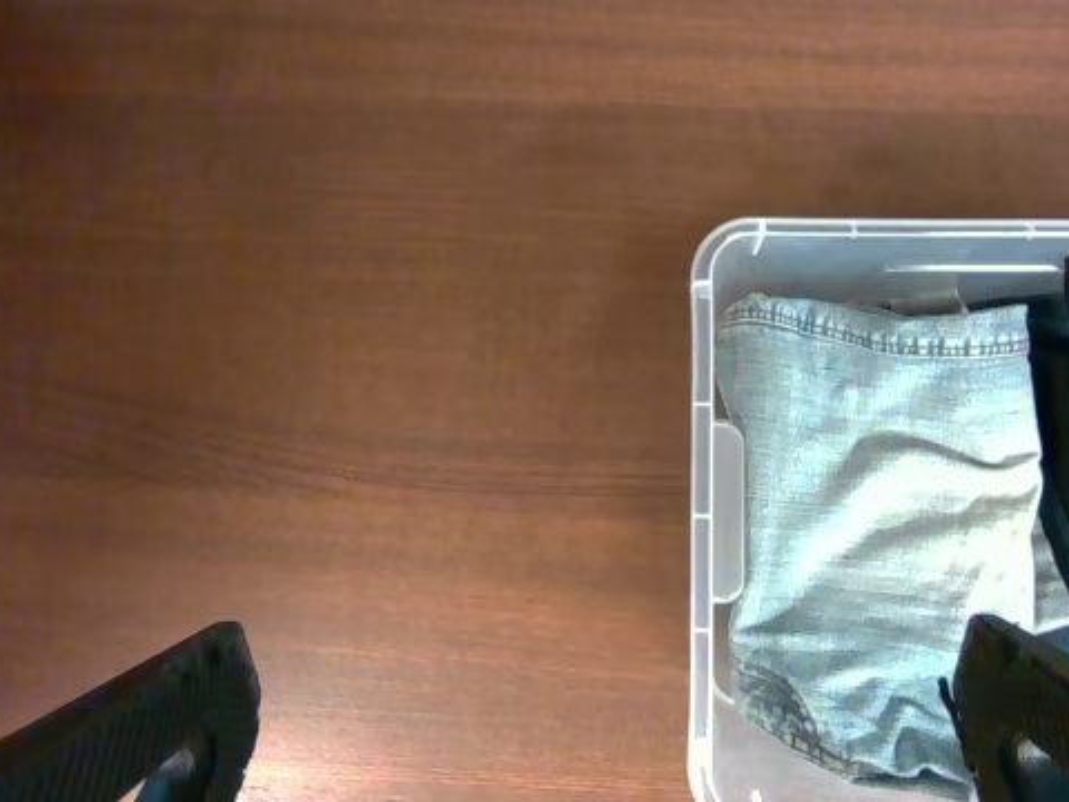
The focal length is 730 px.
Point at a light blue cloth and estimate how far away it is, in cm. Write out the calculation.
Location: (880, 404)
Endpoints: (746, 550), (1039, 534)
Span in the image = √((1039 − 746)² + (550 − 534)²) = 293 px
Actual span ≈ 14.5 cm
Depth = focal length × actual span ÷ span in the image = 730 × 14.5 ÷ 293 = 36.1 cm
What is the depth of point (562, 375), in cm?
47.9
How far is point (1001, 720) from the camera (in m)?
0.085
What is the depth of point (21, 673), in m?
0.484
